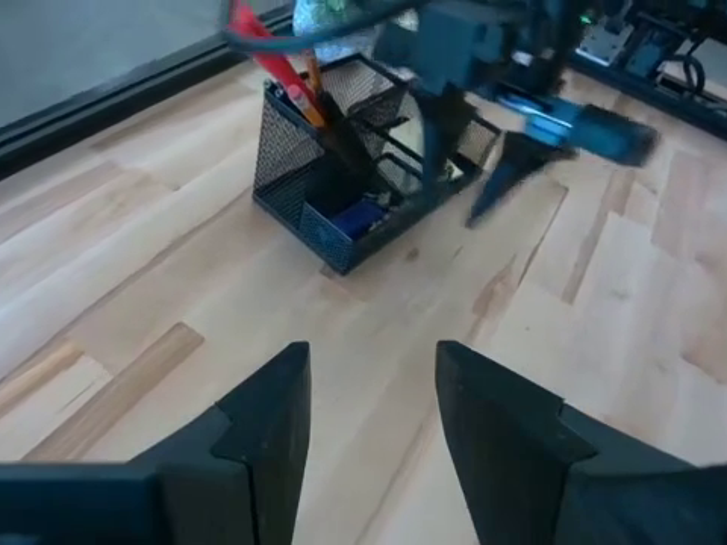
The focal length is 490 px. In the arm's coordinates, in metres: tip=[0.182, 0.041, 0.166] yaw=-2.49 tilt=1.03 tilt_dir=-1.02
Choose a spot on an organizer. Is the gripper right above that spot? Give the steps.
Organizer: at (311, 183)
Spot straight below the gripper: (289, 530)
Offset right in the image ≈ 0.000 m
Offset up in the image ≈ 0.236 m
Image right, in the arm's axes = (cos(yaw), sin(yaw)) = (cos(-2.49), sin(-2.49)) = (-0.795, -0.606)
Image up, in the arm's axes = (-sin(yaw), cos(yaw)) = (0.606, -0.795)
Move = offset right · image right + offset up · image up = 0.000 · (-0.795, -0.606) + 0.236 · (0.606, -0.795) = (0.143, -0.188) m
Target = tip + move = (0.182, 0.041) + (0.143, -0.188) = (0.325, -0.147) m
Distance to move = √(0.143² + (-0.188)²) = 0.236 m
Lined up (within 0.02 m)? 0.236 ≥ 0.02, so no
